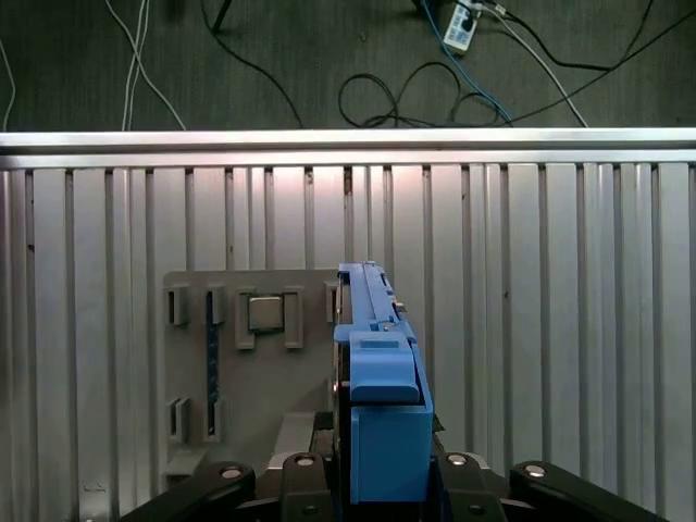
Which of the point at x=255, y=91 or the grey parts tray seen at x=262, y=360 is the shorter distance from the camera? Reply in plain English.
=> Of the two, the point at x=255, y=91 and the grey parts tray seen at x=262, y=360, the one nearest the camera is the grey parts tray seen at x=262, y=360.
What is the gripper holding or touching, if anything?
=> A blue object
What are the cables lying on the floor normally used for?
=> Cables are normally used to carry electrical power or data between devices.
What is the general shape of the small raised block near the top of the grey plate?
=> The small raised block is roughly square.
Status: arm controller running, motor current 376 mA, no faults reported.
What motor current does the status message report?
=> The status message reports a motor current of 376 mA.
